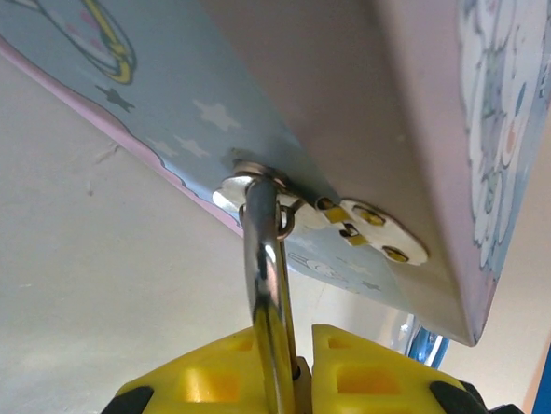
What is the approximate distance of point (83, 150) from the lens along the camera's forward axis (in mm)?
84

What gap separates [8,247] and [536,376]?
0.68 meters

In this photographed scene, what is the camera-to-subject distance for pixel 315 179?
0.06m

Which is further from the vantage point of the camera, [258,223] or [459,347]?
[459,347]

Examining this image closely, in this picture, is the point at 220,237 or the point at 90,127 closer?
the point at 90,127

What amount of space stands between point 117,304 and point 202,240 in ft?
0.10

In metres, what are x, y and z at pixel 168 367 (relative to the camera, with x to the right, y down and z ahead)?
(-0.021, 0.031, 0.071)

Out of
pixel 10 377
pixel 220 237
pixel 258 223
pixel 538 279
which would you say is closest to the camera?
pixel 258 223

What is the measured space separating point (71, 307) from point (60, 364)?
0.01 metres

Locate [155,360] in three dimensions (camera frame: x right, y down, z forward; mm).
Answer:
(-37, 48, 114)

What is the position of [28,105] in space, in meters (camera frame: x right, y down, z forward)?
(-0.049, -0.020, 0.074)

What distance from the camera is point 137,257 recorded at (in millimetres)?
101

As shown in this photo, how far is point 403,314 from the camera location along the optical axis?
0.32m

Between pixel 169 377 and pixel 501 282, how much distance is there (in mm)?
663

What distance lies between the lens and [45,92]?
7.5 cm

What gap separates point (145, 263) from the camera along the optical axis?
104 mm

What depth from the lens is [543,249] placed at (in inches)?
22.72

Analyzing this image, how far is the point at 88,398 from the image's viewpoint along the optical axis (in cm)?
9.9

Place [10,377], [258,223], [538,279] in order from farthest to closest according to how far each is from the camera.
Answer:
1. [538,279]
2. [10,377]
3. [258,223]

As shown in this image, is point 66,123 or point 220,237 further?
point 220,237

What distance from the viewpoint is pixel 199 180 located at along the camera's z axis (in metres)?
0.09
